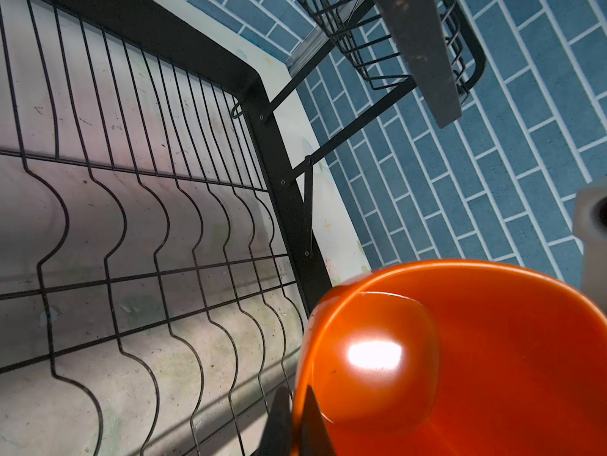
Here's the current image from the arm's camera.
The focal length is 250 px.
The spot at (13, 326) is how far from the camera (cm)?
15cm.

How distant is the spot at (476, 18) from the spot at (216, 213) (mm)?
577mm.

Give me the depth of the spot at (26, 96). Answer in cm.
20cm.

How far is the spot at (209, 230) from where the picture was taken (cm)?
28cm.

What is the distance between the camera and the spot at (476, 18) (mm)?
512mm.

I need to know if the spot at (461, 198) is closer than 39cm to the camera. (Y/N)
N.

